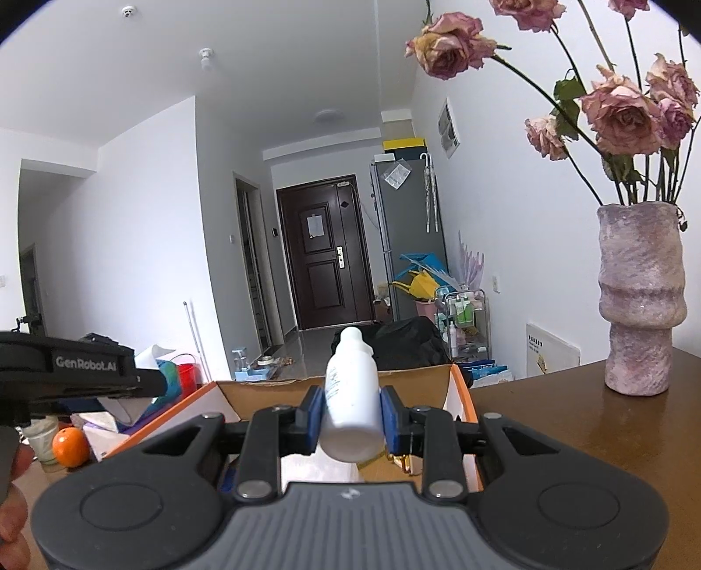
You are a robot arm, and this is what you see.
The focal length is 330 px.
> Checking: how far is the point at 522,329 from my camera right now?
about 4.3 feet
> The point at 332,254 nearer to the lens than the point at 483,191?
no
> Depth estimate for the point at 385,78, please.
about 7.9 feet
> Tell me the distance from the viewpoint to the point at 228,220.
about 9.6 feet
